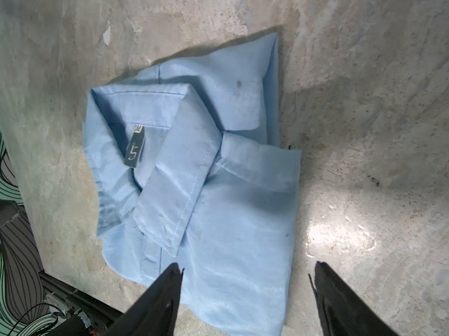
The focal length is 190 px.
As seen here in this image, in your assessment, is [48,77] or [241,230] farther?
[48,77]

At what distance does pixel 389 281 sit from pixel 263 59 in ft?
0.555

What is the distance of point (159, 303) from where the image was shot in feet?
0.236

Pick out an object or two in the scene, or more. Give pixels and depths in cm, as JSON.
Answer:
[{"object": "shirt", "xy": [202, 189], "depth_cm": 14.9}]

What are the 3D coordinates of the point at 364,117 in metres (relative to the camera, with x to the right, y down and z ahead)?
(0.090, -0.030, 0.112)

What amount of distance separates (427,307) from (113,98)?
0.301 meters

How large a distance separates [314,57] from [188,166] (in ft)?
0.382

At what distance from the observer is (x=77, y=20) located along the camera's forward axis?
0.271m

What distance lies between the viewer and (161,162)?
0.162m

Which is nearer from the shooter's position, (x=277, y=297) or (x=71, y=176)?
(x=277, y=297)

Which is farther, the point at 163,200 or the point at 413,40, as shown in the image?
the point at 163,200

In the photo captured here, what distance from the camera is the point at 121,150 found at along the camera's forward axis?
20.4 cm

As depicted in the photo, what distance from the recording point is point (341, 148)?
12.2 cm

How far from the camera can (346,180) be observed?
12.4 centimetres

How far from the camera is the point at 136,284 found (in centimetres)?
32.7

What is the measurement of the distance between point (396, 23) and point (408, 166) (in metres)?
0.079

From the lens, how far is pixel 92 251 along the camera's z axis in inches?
15.70

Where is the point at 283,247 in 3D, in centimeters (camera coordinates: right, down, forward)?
(3.7, 4.6, 11.4)
